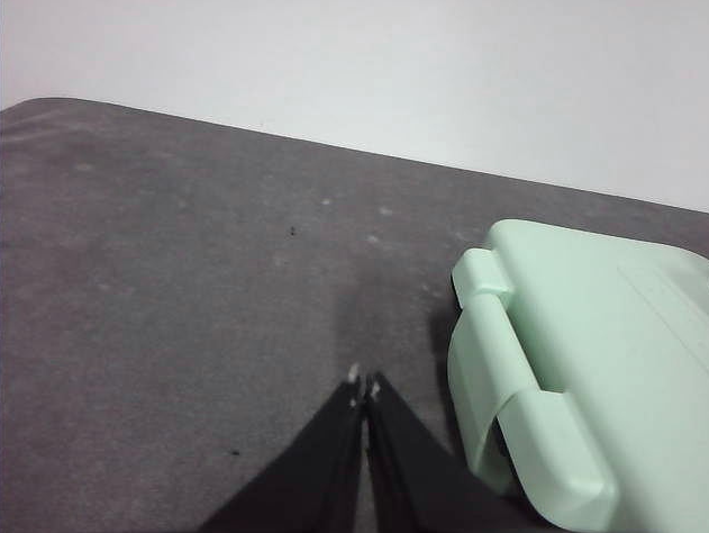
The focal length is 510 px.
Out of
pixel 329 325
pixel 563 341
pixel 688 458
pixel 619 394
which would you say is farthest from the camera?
pixel 329 325

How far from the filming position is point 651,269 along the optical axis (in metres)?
0.320

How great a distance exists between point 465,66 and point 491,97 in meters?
0.054

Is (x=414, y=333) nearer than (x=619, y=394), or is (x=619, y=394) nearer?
(x=619, y=394)

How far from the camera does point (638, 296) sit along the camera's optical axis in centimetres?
28.4

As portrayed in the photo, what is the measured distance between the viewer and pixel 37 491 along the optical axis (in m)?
0.220

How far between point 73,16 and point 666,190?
2.712 feet

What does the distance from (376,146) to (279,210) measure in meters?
0.263

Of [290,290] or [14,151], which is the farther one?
[14,151]

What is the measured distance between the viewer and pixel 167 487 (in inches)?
9.18

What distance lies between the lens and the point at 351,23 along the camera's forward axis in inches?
24.64

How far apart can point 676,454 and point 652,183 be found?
0.672 meters

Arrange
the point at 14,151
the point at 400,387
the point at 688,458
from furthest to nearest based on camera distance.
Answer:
the point at 14,151, the point at 400,387, the point at 688,458

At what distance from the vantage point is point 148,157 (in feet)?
1.777

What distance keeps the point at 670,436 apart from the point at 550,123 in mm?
585

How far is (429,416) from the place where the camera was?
11.72 inches

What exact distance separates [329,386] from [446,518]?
24.2 cm

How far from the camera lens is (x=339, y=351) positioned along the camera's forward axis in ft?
1.096

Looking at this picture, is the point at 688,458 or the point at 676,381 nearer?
the point at 688,458

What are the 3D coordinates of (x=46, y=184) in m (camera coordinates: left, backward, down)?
(0.267, -0.451, -0.071)

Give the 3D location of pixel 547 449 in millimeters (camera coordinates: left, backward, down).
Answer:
(-71, -188, 68)

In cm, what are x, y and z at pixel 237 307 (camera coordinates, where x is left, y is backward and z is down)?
(8.0, -35.2, 2.8)

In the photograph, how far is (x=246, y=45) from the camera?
63.7 centimetres
